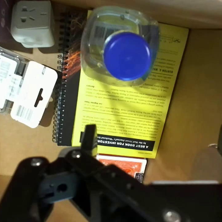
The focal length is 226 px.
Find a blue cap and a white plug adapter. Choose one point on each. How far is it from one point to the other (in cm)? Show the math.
Blue cap: at (127, 56), depth: about 13.8 cm
White plug adapter: at (32, 23), depth: about 28.2 cm
Difference in the image plane: about 13.6 cm
Depth difference = 28.2 - 13.8 = 14.4 cm
Distance = sqrt(difference in the image plane^2 + depth difference^2) = sqrt(13.6^2 + 14.4^2) = 19.8 cm
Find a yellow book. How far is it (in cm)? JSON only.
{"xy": [122, 116], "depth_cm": 34.9}
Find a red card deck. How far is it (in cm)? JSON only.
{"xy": [124, 163], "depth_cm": 40.8}
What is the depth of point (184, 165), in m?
0.271
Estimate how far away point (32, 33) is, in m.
0.282
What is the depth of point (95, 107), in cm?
34.1
